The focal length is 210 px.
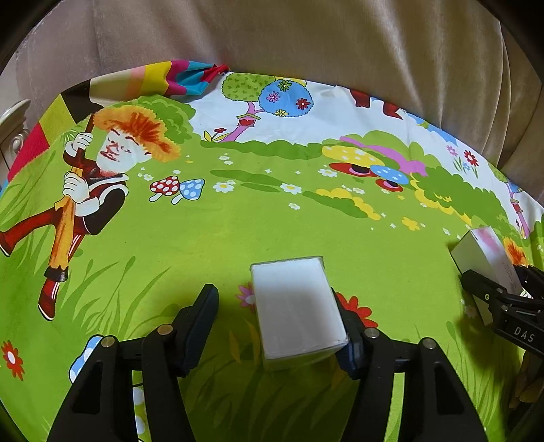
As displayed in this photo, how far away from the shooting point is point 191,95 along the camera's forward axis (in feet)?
0.986

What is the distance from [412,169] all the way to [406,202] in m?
0.103

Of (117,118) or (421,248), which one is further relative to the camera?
(117,118)

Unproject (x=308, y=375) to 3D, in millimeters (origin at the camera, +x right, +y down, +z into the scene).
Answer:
(22, 77, 95)

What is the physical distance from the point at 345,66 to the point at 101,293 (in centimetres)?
44.2

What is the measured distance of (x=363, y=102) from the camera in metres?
0.289

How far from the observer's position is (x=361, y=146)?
27.6 centimetres

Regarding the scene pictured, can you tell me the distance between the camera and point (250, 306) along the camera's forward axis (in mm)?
121

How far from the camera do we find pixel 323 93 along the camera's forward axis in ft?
1.002

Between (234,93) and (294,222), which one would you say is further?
(234,93)

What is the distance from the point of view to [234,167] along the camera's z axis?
219mm

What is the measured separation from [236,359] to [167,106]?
328 mm

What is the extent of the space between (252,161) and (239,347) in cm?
19.3

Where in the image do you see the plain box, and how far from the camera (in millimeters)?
(296, 306), 83 millimeters

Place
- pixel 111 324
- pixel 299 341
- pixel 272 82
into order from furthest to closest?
pixel 272 82, pixel 111 324, pixel 299 341

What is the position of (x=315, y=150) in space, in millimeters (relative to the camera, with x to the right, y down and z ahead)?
(61, -109, 252)

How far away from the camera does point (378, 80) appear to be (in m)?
0.252

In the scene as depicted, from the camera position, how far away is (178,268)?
0.136m
